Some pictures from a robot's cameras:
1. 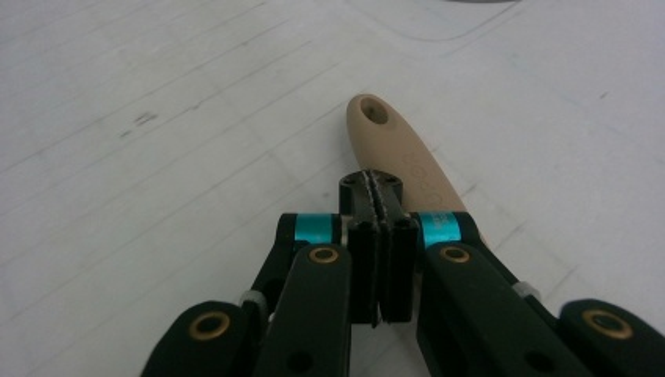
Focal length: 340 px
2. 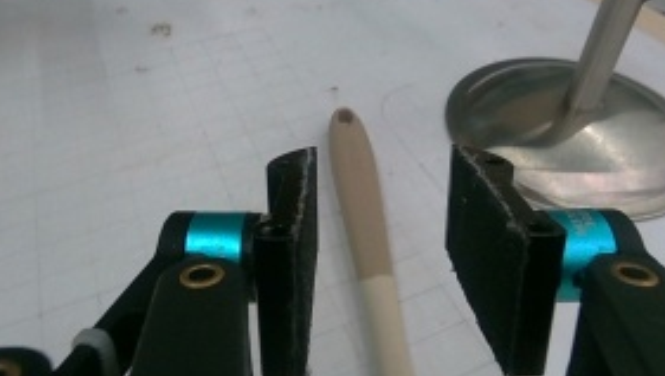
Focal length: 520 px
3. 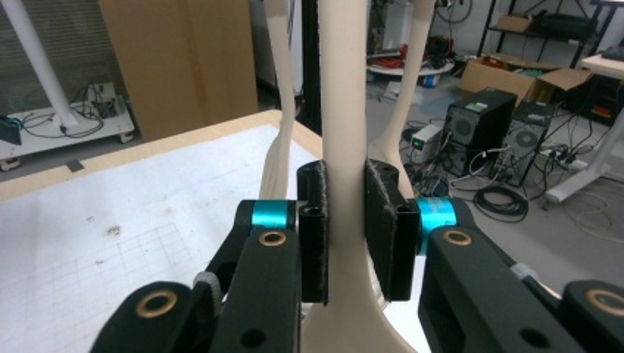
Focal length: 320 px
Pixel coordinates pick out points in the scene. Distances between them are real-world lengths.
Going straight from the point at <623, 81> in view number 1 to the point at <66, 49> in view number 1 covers 245 mm.
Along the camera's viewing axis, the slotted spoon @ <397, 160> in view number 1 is 96 mm out.
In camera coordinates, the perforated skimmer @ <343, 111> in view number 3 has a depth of 97 mm.
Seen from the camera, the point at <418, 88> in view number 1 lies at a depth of 139 mm.
